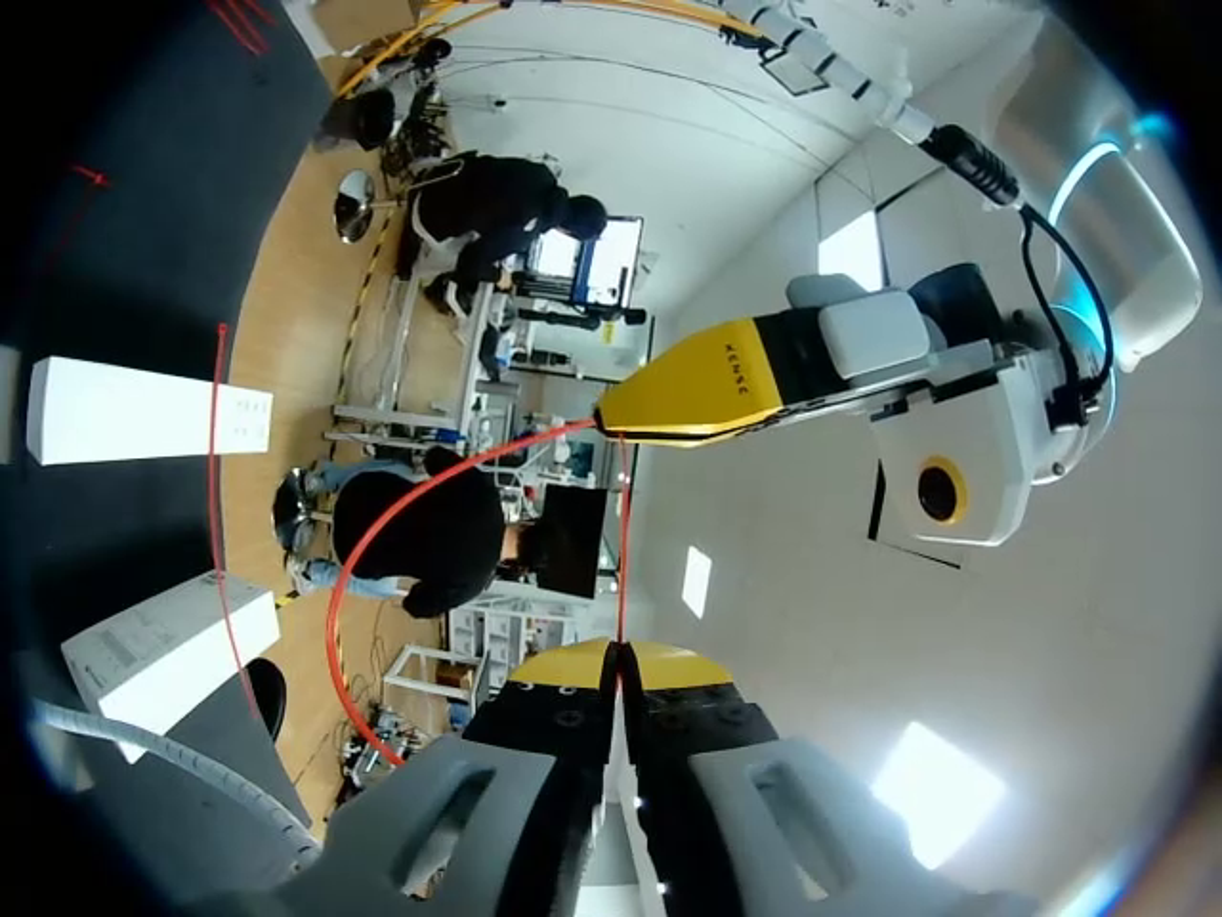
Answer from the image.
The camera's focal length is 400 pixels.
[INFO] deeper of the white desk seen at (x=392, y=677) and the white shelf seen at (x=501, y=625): The white shelf
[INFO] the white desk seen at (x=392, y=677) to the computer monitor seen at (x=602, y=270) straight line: 314 cm
